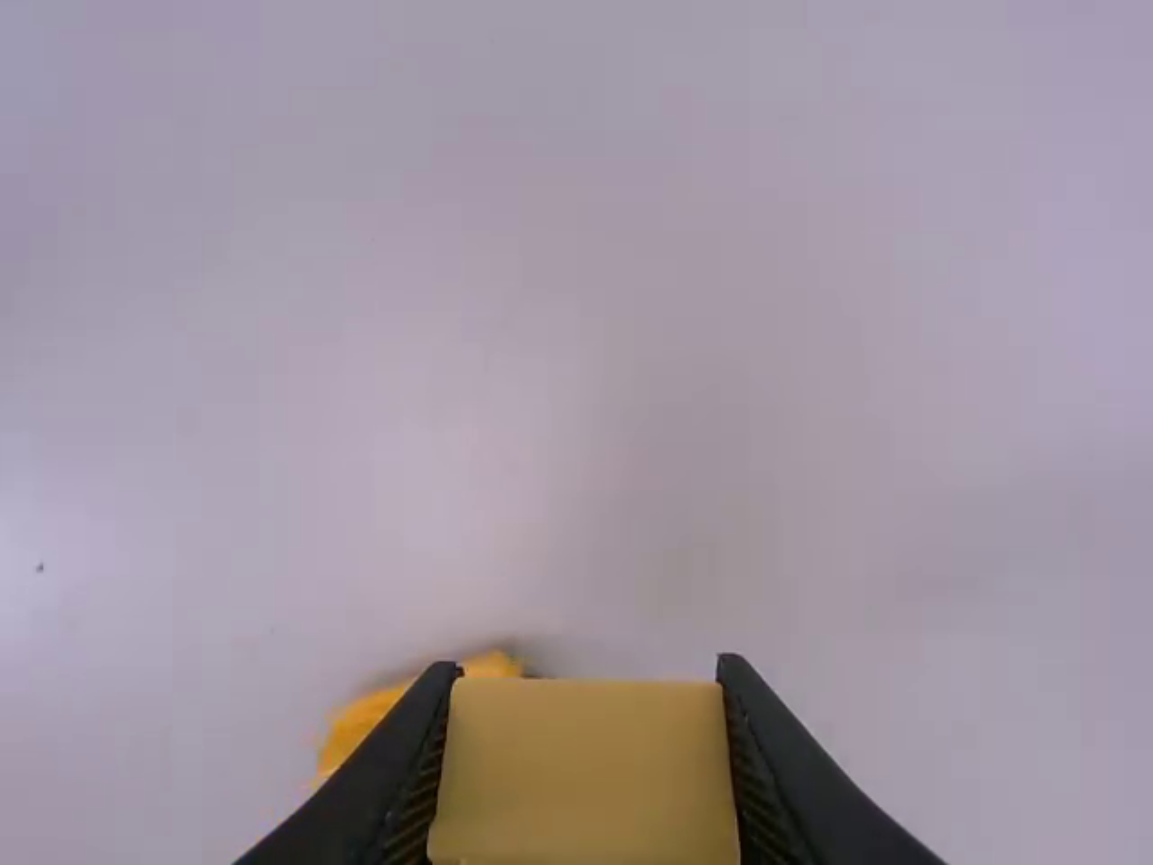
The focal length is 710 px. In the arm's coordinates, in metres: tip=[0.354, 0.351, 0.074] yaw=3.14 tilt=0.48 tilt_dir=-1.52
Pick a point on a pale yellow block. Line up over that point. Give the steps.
Pale yellow block: at (566, 770)
Spot straight below the gripper: (583, 699)
Error right in the image ≈ -0.001 m
Error up in the image ≈ -0.002 m
Image right, in the arm's axes = (cos(yaw), sin(yaw)) = (cos(3.14), sin(3.14)) = (-1.000, 0.002)
Image up, in the arm's axes = (-sin(yaw), cos(yaw)) = (-0.002, -1.000)
Move = error right × image right + error up × image up = -0.001 × (-1.000, 0.002) + (-0.002) × (-0.002, -1.000) = (0.001, 0.002) m
Target = tip + move = (0.354, 0.351) + (0.001, 0.002) = (0.355, 0.353) m
Length of the move = √(0.001² + 0.002²) = 0.002 m
Lined up already (within 0.02 m)? 0.002 < 0.02, so yes
